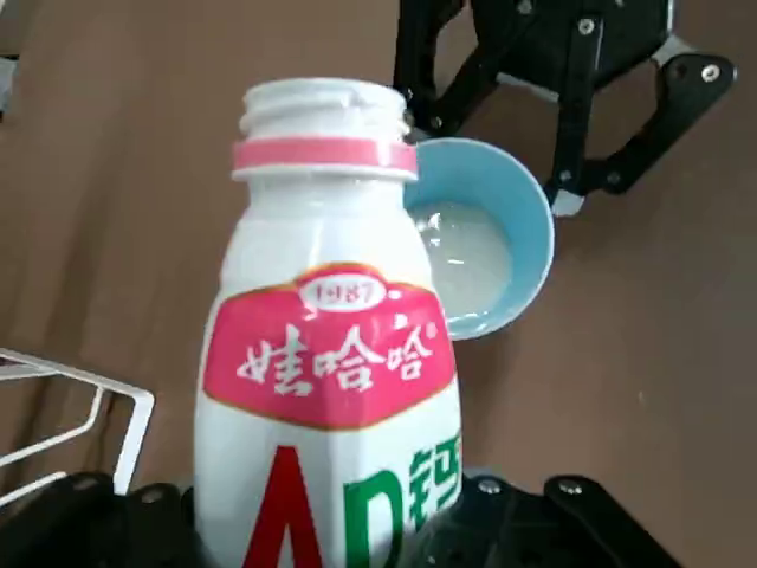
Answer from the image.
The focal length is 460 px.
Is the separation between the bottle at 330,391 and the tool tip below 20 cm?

yes

